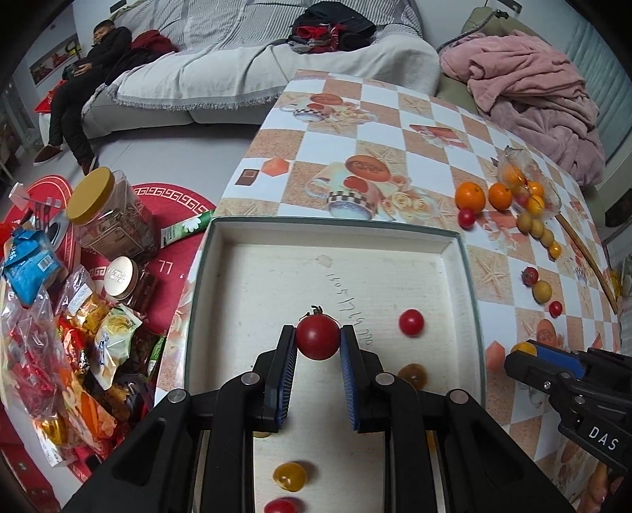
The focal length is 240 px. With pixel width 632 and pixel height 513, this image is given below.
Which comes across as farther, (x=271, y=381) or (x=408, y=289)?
(x=408, y=289)

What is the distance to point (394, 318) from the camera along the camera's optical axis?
183 millimetres

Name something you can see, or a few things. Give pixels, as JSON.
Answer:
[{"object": "seated person", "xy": [91, 75]}]

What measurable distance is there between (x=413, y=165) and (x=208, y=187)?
0.903 meters

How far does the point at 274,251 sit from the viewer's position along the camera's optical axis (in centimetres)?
20.0

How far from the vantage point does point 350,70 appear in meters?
0.567

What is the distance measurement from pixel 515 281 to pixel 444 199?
129 mm

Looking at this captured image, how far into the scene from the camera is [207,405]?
0.227ft

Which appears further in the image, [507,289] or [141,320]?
[141,320]

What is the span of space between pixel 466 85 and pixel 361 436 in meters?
0.987

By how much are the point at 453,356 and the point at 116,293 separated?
45.1 cm

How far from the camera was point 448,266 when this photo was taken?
0.201 meters

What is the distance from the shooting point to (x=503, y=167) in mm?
244

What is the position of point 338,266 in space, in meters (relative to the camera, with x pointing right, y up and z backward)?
(0.017, 0.003, -0.198)

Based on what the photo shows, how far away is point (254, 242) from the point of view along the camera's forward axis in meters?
0.200

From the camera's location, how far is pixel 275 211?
221mm

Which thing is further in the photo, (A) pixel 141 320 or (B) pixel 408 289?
(A) pixel 141 320

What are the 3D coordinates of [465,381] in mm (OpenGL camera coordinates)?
(119, -91, -156)
